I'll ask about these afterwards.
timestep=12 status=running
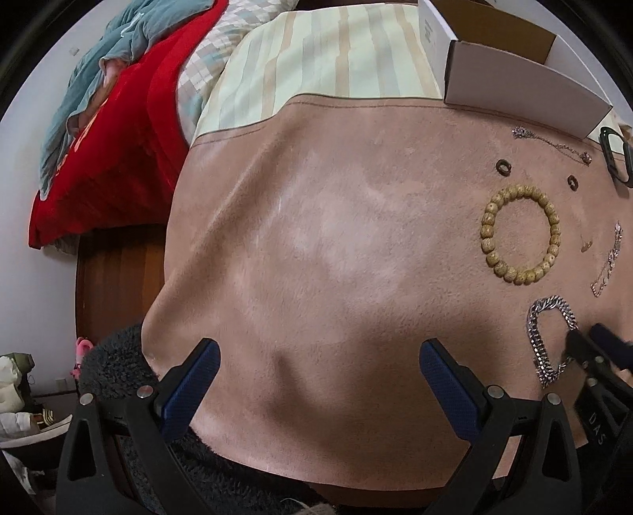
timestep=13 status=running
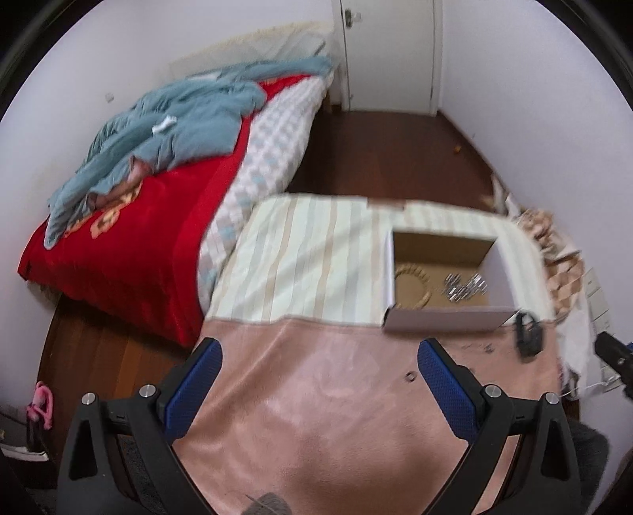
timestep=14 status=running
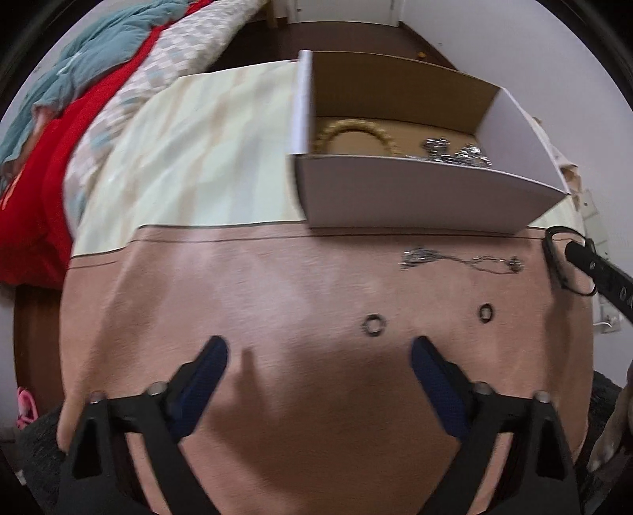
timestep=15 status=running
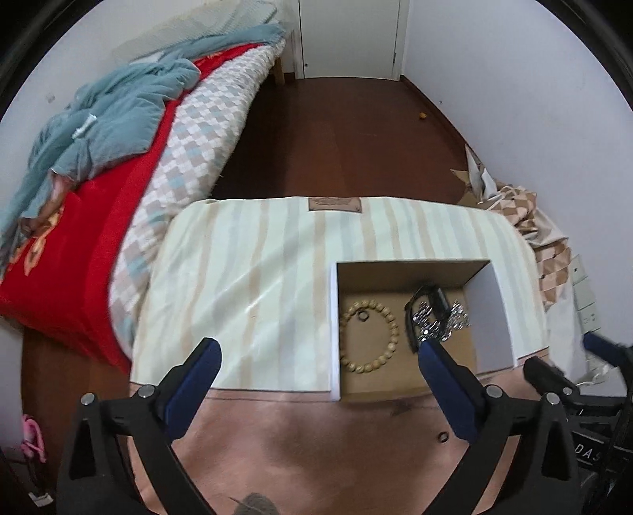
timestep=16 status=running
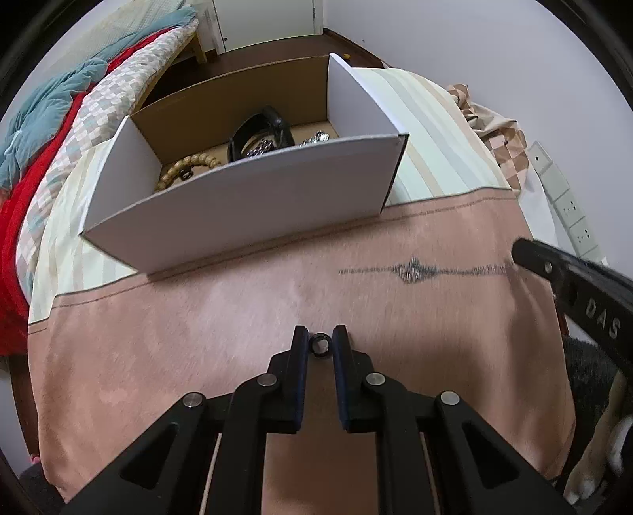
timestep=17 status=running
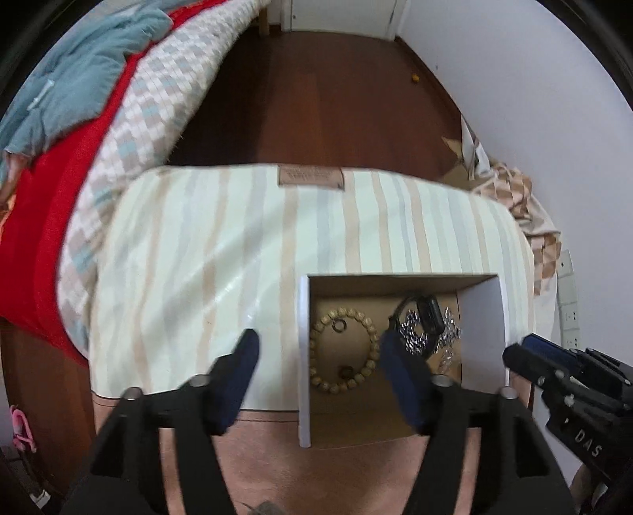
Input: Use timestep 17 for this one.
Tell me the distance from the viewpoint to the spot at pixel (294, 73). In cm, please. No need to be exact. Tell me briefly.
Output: Estimated at 101 centimeters.
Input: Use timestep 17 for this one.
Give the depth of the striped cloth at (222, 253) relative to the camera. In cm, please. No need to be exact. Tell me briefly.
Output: Approximately 23 centimeters.
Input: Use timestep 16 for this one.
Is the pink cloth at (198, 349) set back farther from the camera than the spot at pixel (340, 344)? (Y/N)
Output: Y
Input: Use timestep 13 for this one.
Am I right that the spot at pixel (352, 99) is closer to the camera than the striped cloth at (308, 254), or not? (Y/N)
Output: N
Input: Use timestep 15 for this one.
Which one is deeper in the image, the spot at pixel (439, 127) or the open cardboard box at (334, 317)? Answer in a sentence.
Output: I'd go with the spot at pixel (439, 127).
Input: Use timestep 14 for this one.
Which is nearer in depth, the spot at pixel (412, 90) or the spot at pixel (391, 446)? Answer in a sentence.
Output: The nearer one is the spot at pixel (391, 446).
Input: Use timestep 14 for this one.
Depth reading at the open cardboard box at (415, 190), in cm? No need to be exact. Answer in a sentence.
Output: I'd say 11 centimeters.
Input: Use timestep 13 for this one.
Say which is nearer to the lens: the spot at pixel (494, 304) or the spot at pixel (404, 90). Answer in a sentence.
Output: The spot at pixel (494, 304) sits closer.
